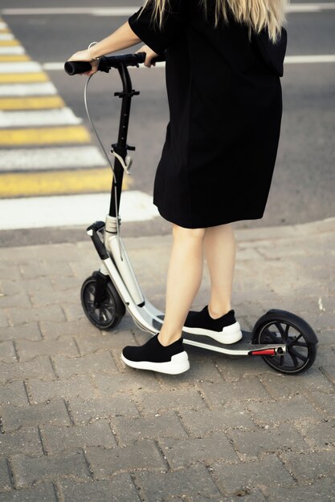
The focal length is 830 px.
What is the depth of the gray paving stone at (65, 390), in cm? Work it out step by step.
Edge pixels: (27, 390), (96, 390)
Real size ~ 30.3 cm
Size in the image = 96 - 27 = 69 px
Depth = focal length * real size / size in the image = 830 * 30.3 / 69 = 364.5 cm
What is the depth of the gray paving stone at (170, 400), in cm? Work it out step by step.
Edge pixels: (136, 405), (203, 399)
Real size ~ 29.0 cm
Size in the image = sqrt((203 - 136)**2 + (405 - 399)**2) = 67 px
Depth = focal length * real size / size in the image = 830 * 29.0 / 67 = 359.3 cm
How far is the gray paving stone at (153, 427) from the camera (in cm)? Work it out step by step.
Edge pixels: (113, 432), (181, 425)
Real size ~ 27.8 cm
Size in the image = sqrt((181 - 113)**2 + (432 - 425)**2) = 68 px
Depth = focal length * real size / size in the image = 830 * 27.8 / 68 = 339.3 cm
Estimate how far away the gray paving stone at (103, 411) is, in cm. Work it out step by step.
Edge pixels: (69, 413), (134, 404)
Real size ~ 27.6 cm
Size in the image = sqrt((134 - 69)**2 + (413 - 404)**2) = 66 px
Depth = focal length * real size / size in the image = 830 * 27.6 / 66 = 347.1 cm
